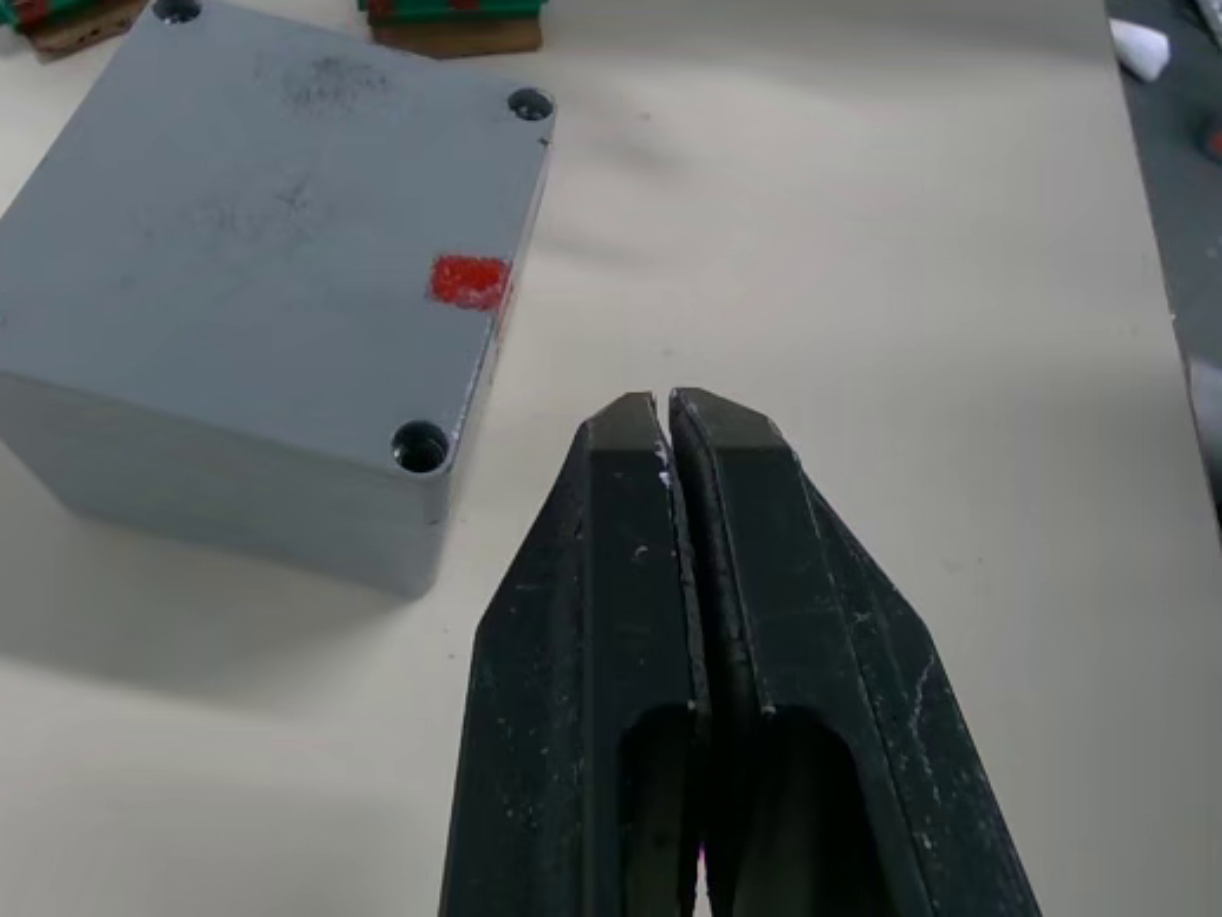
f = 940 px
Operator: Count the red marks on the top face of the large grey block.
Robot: One red mark
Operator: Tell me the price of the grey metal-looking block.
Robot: Can't tell from the photo
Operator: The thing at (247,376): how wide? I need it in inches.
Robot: 2.8
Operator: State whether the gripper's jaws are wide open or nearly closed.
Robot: The gripper's jaws are nearly closed.
